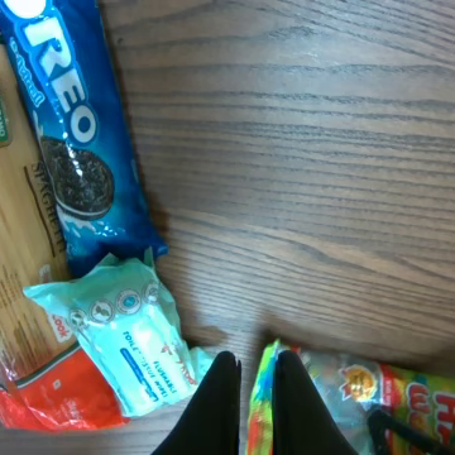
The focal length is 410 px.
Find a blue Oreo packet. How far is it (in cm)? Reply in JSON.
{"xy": [52, 29], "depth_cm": 18.4}
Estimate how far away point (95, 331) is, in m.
0.230
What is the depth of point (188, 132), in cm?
24.1
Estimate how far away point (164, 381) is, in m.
0.256
